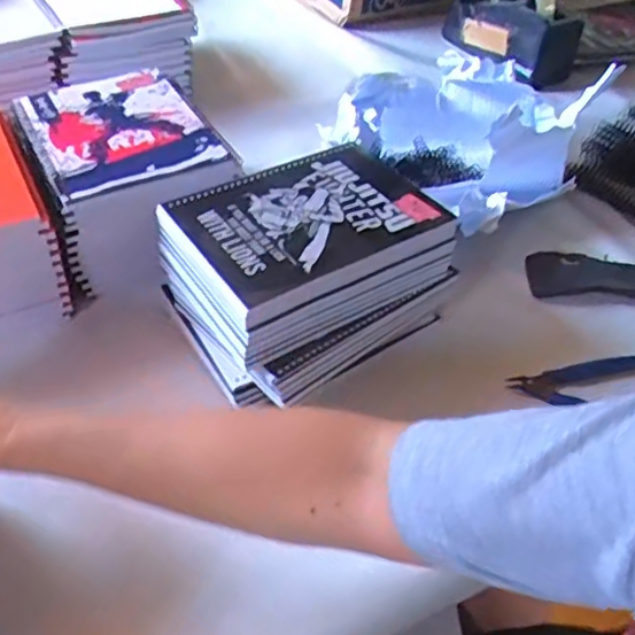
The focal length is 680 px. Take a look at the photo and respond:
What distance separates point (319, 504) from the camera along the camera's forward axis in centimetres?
34.7

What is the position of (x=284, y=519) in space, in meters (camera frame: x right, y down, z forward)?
(-0.017, 0.106, 0.356)

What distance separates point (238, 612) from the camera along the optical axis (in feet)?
1.517

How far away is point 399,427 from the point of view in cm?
35.0

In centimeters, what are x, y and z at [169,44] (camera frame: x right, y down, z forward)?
(-17.7, -32.6, 80.6)

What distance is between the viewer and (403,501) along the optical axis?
0.315 metres

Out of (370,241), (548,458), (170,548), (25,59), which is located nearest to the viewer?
(548,458)

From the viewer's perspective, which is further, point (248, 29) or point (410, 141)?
point (248, 29)

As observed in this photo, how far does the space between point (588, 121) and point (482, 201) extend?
20.7 cm

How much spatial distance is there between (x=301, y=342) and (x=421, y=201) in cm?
16.0

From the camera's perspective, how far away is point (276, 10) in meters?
1.143

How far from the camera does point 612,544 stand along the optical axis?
0.253 m

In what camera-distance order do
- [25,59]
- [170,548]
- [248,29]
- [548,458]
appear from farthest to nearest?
1. [248,29]
2. [25,59]
3. [170,548]
4. [548,458]

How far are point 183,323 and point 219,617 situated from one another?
23.6cm

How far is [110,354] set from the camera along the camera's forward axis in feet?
2.080

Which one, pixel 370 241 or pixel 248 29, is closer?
pixel 370 241

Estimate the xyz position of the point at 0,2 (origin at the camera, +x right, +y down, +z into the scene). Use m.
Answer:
(-0.361, -0.358, 0.768)

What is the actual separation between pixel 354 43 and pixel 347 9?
0.058m

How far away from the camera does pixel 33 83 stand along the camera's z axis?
2.538 ft

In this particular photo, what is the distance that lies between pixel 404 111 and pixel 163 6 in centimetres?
35.0

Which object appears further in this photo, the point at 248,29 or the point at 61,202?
the point at 248,29

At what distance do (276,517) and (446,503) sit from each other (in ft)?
0.333

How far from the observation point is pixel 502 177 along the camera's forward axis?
2.327ft
